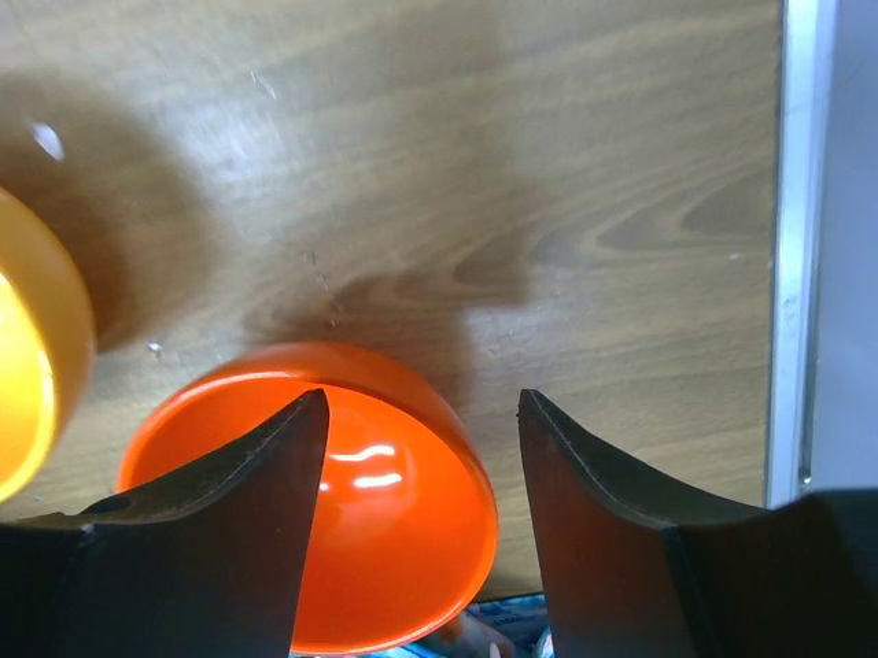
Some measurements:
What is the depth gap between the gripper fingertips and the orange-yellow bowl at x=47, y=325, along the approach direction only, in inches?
0.4 inches.
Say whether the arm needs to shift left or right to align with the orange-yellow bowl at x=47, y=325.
Left.
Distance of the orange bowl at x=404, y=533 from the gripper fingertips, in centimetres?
7.6 centimetres.
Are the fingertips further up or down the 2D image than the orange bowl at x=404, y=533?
Up.
